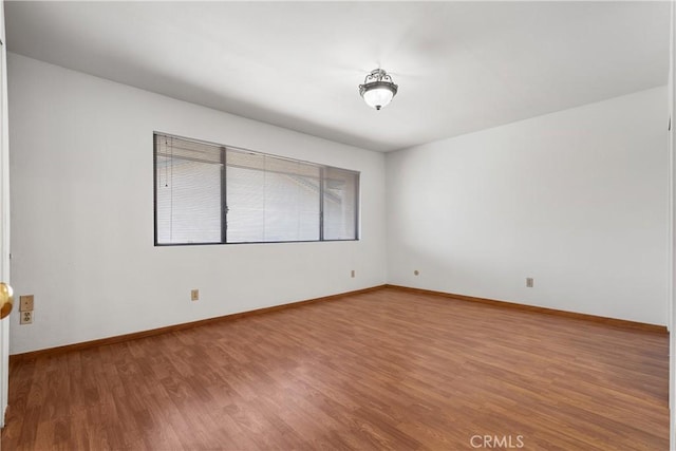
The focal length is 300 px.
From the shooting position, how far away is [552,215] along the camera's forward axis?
3863 millimetres

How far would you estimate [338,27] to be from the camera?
7.09 ft

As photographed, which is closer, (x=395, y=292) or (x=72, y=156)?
(x=72, y=156)

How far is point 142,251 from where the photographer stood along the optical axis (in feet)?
10.0

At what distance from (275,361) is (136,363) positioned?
1.10 m

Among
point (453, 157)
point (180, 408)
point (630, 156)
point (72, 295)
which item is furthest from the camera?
point (453, 157)

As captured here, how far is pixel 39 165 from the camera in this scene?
256 centimetres

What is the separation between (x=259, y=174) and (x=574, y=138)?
13.0ft

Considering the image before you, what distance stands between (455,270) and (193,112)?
4.26 meters

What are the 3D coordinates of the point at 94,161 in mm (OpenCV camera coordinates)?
(-2271, -601, 2816)

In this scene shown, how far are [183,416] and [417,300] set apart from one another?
361cm

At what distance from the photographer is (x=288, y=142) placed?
14.2ft

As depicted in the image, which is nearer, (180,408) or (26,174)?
(180,408)

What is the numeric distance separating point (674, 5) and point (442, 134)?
3.48 m

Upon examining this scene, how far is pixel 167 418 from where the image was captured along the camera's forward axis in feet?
5.65

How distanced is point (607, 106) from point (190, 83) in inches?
180

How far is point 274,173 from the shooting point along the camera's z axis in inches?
166

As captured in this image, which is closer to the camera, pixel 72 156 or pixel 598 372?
pixel 598 372

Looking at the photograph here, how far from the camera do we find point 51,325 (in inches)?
102

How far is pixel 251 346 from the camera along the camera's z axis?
9.18ft

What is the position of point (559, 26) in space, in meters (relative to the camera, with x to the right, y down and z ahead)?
(1.60, -1.43, 2.18)

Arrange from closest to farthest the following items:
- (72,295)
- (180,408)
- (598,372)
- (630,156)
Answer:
(180,408) → (598,372) → (72,295) → (630,156)

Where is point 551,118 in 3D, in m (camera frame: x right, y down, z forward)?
(2.73, -1.36, 3.85)
